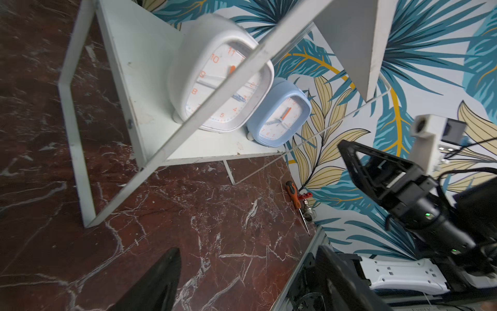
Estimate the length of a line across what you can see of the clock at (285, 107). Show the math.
Physical size ≈ 9.3 cm
Opposite edges: (262, 144), (298, 87)
Apparent size = √((298 - 262)² + (144 - 87)²) = 67 px
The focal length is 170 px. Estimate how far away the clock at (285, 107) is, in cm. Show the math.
Depth = focal length · physical size / apparent size = 170 · 9.3 / 67 = 23.6 cm
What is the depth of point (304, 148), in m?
0.79
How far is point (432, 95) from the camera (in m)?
0.56
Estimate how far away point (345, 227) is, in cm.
71.3
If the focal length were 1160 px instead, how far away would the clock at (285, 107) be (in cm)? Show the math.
Depth = focal length · physical size / apparent size = 1160 · 9.3 / 67 = 161.0 cm
